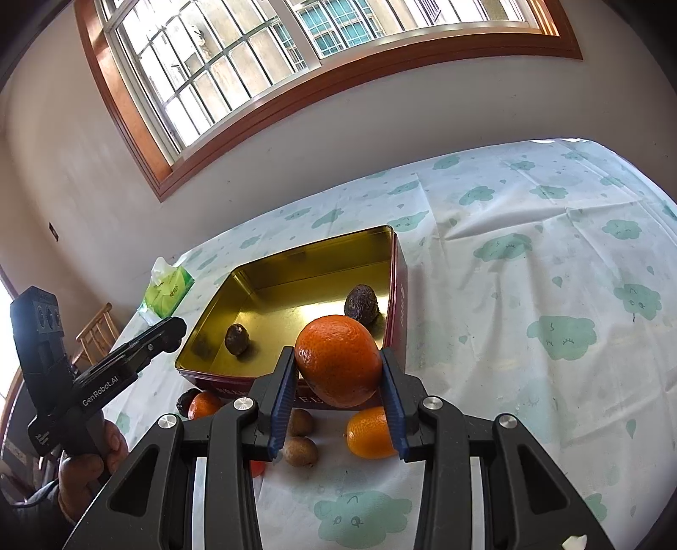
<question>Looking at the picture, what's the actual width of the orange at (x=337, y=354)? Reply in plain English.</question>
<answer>The orange at (x=337, y=354) has a width of 3.3cm.</answer>
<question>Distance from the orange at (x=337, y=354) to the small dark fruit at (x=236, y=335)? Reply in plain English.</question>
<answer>The actual distance between the small dark fruit at (x=236, y=335) and the orange at (x=337, y=354) is close to 21.9cm.</answer>
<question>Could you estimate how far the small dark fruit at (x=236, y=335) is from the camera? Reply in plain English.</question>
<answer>Relative to the camera, the small dark fruit at (x=236, y=335) sits at a depth of 28.1cm.</answer>
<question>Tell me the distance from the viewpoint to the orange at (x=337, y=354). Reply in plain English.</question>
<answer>The depth of the orange at (x=337, y=354) is 9.8cm.</answer>
